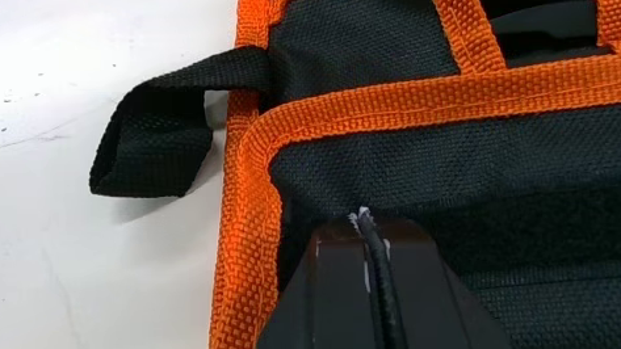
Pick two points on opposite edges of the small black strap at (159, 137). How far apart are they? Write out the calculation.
True size ≈ 4.6 cm
Edges: (112, 196), (232, 50)
Size in the image = sqrt((232 - 112)^2 + (196 - 50)^2) = 189 px
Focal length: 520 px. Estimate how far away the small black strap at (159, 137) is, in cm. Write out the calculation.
Depth = focal length * true size / size in the image = 520 * 4.6 / 189 = 12.7 cm
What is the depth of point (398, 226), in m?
0.09
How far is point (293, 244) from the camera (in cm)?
10.2
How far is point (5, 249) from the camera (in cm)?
11.6
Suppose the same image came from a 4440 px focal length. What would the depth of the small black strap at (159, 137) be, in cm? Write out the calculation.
Depth = focal length * true size / size in the image = 4440 * 4.6 / 189 = 108.1 cm
